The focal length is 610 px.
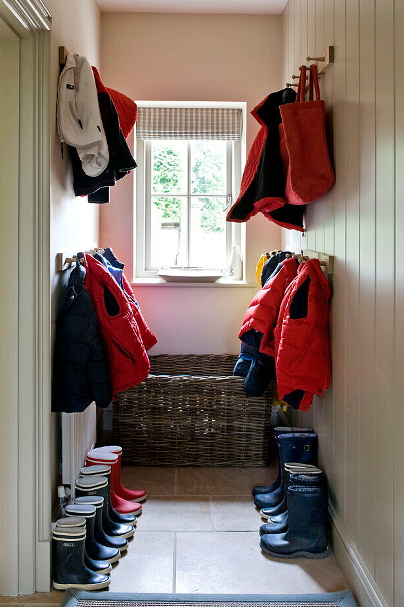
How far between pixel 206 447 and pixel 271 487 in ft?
1.57

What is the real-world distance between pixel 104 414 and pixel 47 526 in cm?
156

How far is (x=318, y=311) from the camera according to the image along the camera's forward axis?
241 cm

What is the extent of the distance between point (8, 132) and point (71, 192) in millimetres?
591

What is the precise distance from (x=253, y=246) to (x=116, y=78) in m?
1.30

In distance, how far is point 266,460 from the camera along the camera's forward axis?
3.27 m

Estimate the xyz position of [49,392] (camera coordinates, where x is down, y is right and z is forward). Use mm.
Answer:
(316, -543, 2183)

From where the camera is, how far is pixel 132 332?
2.49m

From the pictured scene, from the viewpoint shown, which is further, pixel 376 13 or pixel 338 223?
pixel 338 223

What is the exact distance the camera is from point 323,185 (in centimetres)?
239

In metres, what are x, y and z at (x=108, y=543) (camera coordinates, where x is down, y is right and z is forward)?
(0.94, -0.37, 2.42)

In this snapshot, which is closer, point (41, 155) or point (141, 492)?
point (41, 155)

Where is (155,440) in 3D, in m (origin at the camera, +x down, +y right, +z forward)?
(0.73, -0.24, 3.25)

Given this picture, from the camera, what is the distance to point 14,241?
2.09m

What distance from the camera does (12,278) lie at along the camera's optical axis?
2101mm

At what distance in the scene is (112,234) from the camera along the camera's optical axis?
3.70 m

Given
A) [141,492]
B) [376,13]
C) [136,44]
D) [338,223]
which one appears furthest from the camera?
[136,44]

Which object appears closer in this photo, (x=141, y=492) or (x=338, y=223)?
(x=338, y=223)

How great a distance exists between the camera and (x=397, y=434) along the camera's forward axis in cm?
168

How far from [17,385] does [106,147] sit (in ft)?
3.31

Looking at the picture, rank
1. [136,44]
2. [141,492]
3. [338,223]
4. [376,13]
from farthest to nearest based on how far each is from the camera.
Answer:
1. [136,44]
2. [141,492]
3. [338,223]
4. [376,13]

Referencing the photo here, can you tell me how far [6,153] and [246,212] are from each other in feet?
4.01

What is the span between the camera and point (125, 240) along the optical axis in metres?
3.70
